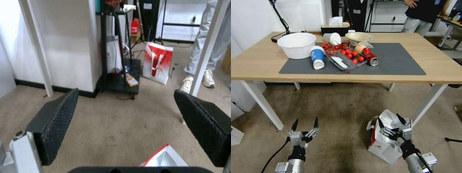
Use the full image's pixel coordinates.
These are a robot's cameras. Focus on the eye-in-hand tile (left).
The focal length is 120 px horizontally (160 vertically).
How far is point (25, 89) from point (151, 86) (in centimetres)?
134.1

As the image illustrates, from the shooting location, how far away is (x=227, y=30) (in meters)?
1.118

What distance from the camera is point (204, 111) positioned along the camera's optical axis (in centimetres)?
8.3

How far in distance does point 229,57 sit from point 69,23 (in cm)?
197.6

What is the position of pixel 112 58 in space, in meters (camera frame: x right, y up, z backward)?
(-0.028, 0.218, -1.162)

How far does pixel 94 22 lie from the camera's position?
973mm

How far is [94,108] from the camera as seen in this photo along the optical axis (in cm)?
102.3

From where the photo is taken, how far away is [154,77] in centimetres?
134.6

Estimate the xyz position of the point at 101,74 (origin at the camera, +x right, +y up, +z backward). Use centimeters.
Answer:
(-14.9, 10.9, -125.3)

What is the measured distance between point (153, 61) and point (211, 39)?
0.656 m

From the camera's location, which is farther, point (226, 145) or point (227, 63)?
point (227, 63)

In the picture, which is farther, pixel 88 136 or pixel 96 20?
pixel 96 20

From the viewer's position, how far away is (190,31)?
250.2 cm

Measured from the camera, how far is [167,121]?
0.925 meters

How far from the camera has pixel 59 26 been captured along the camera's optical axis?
92.9 centimetres

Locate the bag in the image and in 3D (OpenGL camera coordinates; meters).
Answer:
(166,157), at (0.179, -0.180, -0.402)

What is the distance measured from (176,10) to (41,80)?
267.7cm

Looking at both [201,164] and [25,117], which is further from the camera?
[25,117]
